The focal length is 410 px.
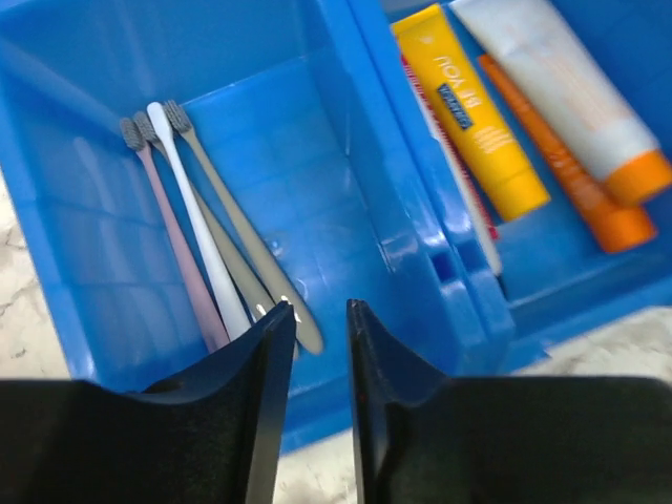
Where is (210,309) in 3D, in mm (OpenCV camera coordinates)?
(-80, 32, 255)

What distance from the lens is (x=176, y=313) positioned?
0.771 feet

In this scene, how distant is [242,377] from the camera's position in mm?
80

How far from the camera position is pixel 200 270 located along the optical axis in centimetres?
26.3

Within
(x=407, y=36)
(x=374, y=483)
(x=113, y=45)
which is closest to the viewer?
(x=374, y=483)

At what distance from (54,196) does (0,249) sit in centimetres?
15.0

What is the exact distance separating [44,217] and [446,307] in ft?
0.523

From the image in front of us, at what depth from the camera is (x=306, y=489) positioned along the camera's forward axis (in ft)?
0.849

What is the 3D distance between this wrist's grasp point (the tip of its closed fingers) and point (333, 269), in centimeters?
11.3

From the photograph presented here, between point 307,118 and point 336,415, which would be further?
point 307,118

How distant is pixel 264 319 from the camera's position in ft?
0.400

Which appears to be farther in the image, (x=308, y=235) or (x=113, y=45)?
(x=308, y=235)

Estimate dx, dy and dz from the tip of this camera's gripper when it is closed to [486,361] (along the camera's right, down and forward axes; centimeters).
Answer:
(6.8, 2.5, 2.2)

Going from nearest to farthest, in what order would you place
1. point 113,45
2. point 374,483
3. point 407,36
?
point 374,483 → point 113,45 → point 407,36

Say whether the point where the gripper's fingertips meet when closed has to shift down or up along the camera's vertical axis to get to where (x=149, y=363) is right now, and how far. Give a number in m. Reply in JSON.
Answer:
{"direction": "down", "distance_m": 0.030}

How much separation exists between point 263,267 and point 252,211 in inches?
1.48

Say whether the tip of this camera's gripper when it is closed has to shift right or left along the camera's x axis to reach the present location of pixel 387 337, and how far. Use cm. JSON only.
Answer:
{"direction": "right", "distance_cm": 1.9}

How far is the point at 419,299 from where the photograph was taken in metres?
0.199

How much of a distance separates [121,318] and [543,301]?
0.765 feet

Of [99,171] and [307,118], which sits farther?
[307,118]

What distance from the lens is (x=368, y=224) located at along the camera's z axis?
263 millimetres

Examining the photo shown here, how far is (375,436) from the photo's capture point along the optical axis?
61 mm

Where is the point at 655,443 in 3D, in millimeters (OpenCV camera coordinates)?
(24, 14, 31)

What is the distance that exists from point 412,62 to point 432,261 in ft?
0.522

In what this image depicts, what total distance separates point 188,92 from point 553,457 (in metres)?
0.281

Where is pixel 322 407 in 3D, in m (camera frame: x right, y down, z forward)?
(-0.009, 0.081, 0.222)

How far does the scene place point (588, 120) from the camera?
21.8 cm
